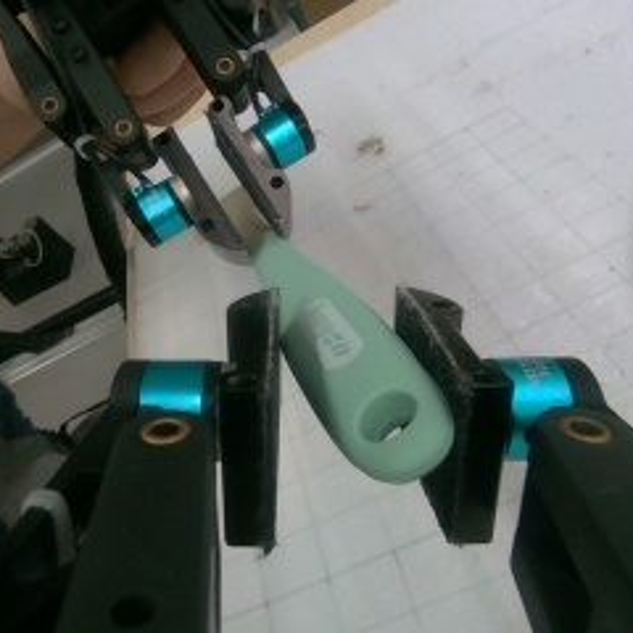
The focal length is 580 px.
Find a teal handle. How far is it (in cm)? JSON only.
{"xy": [367, 386], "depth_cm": 8.0}
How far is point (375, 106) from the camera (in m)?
0.371
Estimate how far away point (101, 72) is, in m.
0.163
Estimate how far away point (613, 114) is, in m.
0.271
